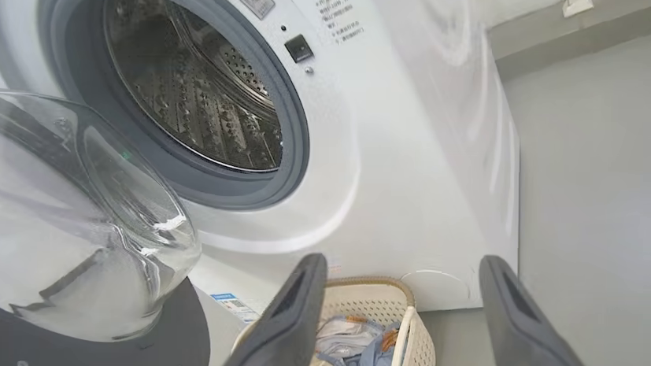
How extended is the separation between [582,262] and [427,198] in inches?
12.44

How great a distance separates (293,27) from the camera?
0.393m

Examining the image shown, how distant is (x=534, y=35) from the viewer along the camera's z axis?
3.464 ft

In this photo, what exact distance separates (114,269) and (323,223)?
0.863 feet

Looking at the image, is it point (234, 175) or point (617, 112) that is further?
point (617, 112)

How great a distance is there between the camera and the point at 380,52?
0.355 m

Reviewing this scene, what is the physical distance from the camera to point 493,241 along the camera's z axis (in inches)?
19.46

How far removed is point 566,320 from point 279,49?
507 mm

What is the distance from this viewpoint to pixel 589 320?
46.5cm

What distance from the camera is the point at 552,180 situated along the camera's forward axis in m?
0.707

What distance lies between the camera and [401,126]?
0.393 metres

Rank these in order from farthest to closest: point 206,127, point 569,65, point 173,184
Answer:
point 569,65 → point 206,127 → point 173,184

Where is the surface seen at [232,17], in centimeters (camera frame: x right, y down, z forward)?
(-8.6, -15.6, 41.1)

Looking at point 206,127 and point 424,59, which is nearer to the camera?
point 424,59

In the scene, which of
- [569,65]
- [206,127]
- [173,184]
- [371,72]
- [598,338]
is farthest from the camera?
[569,65]

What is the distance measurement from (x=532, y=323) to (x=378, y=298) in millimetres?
542

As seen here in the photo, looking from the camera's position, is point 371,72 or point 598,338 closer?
point 371,72

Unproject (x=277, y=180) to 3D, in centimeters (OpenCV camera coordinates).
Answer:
(-6.3, -0.2, 53.9)

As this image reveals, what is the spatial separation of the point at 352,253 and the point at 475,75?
32.7 centimetres

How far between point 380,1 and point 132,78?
1.501 feet

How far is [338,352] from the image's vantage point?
598 mm

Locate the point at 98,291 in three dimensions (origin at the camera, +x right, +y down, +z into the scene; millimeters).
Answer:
(-199, 97, 363)

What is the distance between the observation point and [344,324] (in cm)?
62.1
